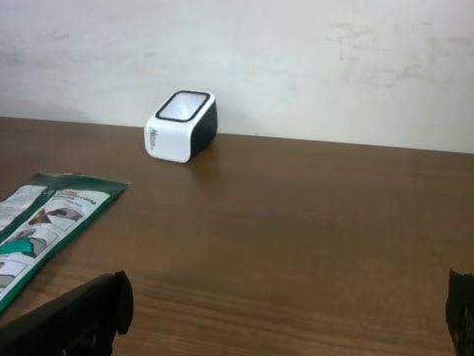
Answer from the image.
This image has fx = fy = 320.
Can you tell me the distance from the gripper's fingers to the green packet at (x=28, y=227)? 38.2 cm
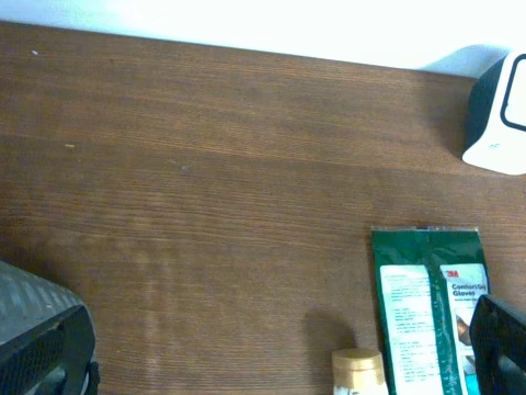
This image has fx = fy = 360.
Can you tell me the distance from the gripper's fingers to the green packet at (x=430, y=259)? 35.8 cm
